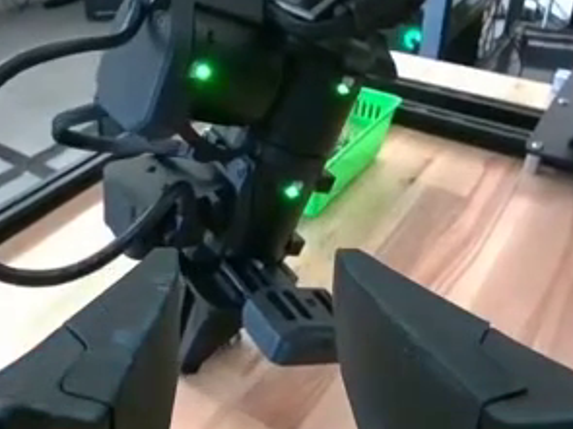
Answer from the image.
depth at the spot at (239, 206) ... 32.0 cm
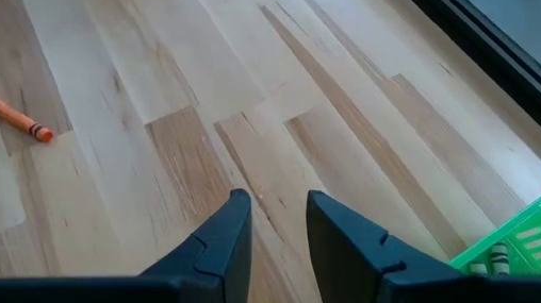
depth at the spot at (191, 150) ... 23.8 cm
